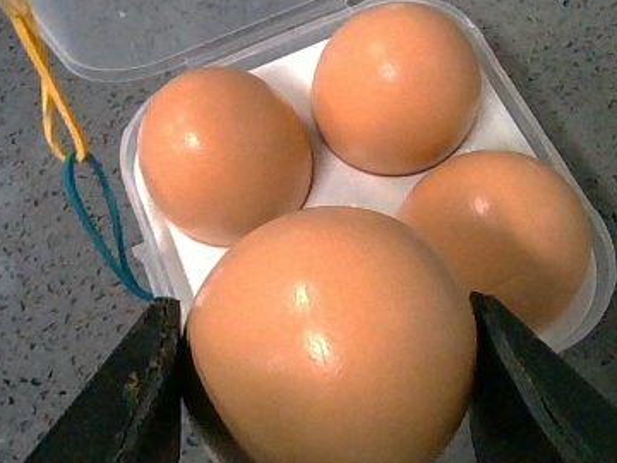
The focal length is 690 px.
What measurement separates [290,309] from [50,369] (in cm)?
12.5

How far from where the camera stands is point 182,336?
94 mm

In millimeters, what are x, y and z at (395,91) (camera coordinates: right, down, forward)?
(19, -32, 154)

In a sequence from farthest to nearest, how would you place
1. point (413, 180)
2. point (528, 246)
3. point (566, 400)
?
1. point (413, 180)
2. point (528, 246)
3. point (566, 400)

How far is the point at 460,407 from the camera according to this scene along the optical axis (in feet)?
0.297

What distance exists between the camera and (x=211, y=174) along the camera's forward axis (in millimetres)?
149

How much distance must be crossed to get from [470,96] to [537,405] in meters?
0.096

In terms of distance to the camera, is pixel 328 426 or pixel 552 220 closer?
pixel 328 426

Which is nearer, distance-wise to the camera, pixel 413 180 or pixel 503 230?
pixel 503 230

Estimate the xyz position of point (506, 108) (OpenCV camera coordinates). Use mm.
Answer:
(51, -32, 178)

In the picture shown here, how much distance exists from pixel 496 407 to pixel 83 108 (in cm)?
17.0

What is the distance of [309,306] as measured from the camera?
8.6 centimetres

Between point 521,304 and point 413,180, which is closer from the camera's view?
point 521,304

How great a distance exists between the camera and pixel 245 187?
0.152m

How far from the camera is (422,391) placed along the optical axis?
0.086m

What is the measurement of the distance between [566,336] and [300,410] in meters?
0.087

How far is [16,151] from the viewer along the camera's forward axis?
209 millimetres

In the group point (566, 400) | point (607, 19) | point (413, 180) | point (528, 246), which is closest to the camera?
point (566, 400)

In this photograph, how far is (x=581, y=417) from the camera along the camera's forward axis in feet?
0.256

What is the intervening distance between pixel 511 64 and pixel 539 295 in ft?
0.334

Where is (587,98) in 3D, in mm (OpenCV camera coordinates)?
(85, -41, 213)

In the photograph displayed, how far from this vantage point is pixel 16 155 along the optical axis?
0.208m

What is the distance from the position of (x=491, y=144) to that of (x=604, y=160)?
0.057 m
